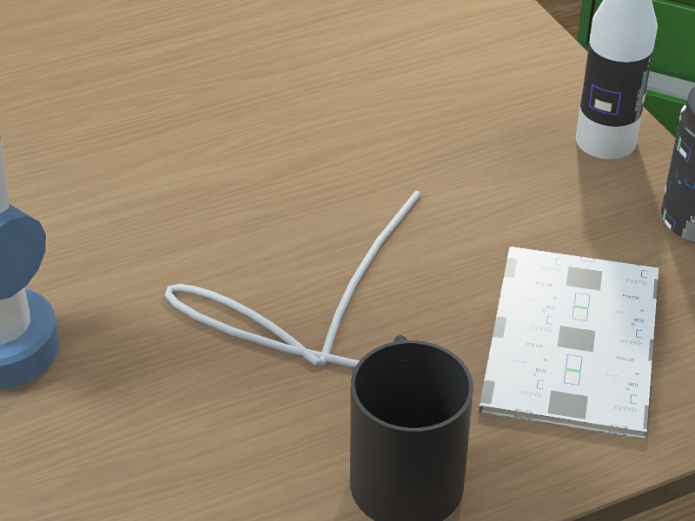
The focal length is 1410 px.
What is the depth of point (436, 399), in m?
1.078
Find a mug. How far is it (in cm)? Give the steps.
Location: (405, 456)
Opposite edges: (350, 427), (468, 430)
Size in the image = √((468 − 350)² + (430 − 427)²) = 118 px
Real size ≈ 8.5 cm
Distance = focal length × real size ÷ size in the image = 1410 × 8.5 ÷ 118 = 101.6 cm
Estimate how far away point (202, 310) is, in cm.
123.0
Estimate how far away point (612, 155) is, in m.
1.385
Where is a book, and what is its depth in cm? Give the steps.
Location: (572, 343)
Opposite edges: (494, 328), (651, 353)
Size in the image = √((651 − 494)² + (353 − 328)²) = 159 px
Real size ≈ 13.2 cm
Distance = focal length × real size ÷ size in the image = 1410 × 13.2 ÷ 159 = 117.1 cm
